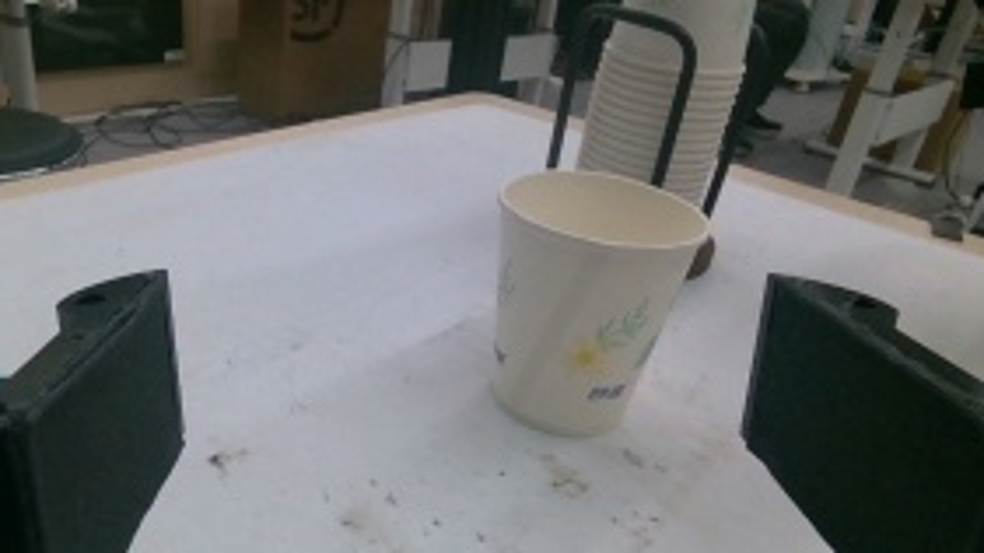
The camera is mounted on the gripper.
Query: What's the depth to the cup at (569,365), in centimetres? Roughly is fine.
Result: Approx. 27 centimetres.
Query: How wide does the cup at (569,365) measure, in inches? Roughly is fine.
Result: Approx. 2 inches.
